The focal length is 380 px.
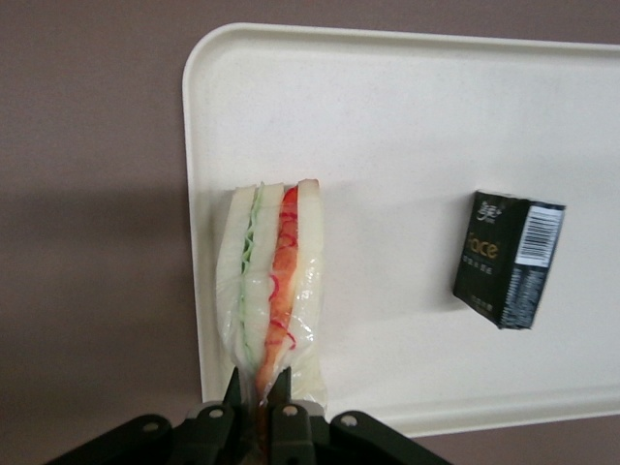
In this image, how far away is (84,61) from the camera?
0.20 m

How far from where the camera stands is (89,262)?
8.83 inches

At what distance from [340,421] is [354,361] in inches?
6.28

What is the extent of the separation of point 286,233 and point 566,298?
0.24 meters

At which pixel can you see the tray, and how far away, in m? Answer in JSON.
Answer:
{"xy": [407, 145], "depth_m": 0.238}

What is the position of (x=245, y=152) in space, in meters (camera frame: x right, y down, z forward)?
(-0.040, -0.051, 0.225)

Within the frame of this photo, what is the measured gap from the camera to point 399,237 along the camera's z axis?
0.25 meters

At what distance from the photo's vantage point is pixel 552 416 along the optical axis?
0.975ft

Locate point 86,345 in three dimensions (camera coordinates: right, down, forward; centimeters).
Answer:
(-14.2, 6.8, 23.4)

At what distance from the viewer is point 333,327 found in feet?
0.84

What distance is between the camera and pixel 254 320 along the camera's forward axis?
142mm

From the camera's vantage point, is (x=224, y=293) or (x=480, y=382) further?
(x=480, y=382)

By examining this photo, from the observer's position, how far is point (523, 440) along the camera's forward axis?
300 millimetres

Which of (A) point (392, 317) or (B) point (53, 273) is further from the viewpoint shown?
(A) point (392, 317)

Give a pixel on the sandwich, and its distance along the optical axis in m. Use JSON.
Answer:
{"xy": [269, 292], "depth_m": 0.148}

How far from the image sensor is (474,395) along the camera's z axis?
0.28m

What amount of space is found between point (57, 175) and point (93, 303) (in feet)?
0.26

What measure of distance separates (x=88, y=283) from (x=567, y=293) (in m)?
0.33

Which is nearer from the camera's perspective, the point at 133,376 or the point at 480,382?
the point at 133,376
